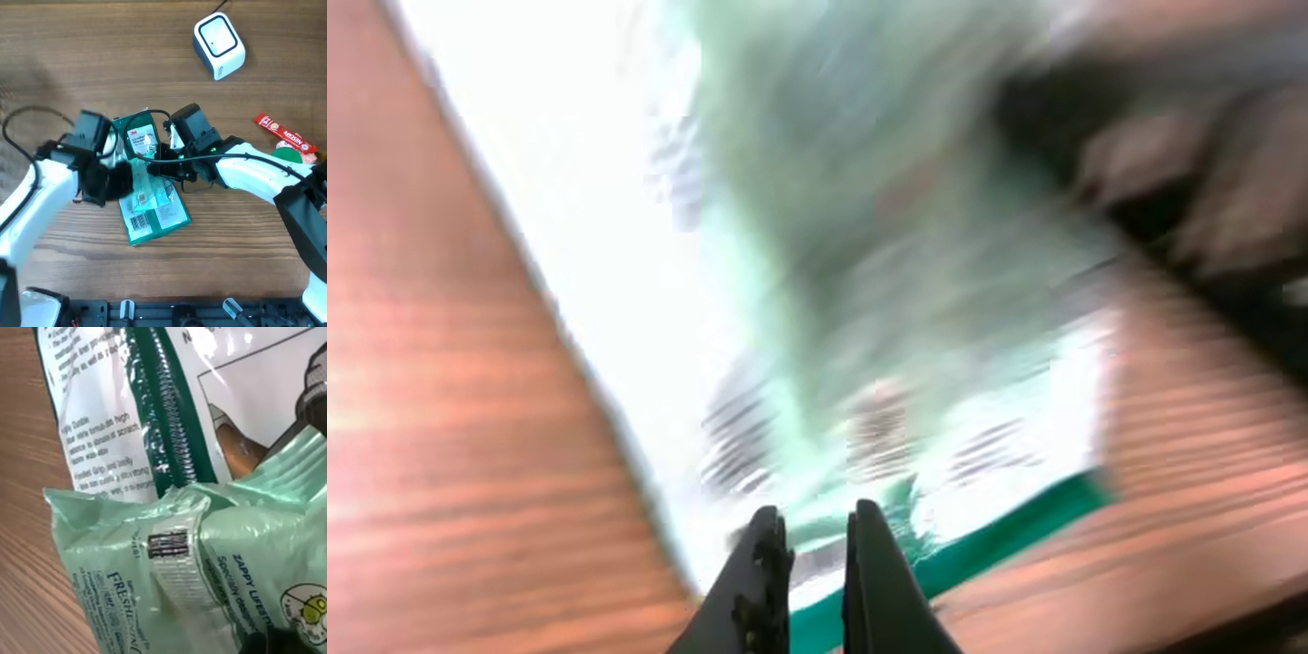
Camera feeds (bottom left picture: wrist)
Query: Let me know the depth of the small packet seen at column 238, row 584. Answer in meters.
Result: 0.088
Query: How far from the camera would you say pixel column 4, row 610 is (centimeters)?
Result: 32.8
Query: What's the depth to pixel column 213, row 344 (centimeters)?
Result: 9.9
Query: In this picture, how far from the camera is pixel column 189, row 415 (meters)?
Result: 0.110
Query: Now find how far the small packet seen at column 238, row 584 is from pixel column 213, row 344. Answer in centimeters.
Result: 5.0
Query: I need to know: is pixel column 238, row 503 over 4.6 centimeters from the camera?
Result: yes
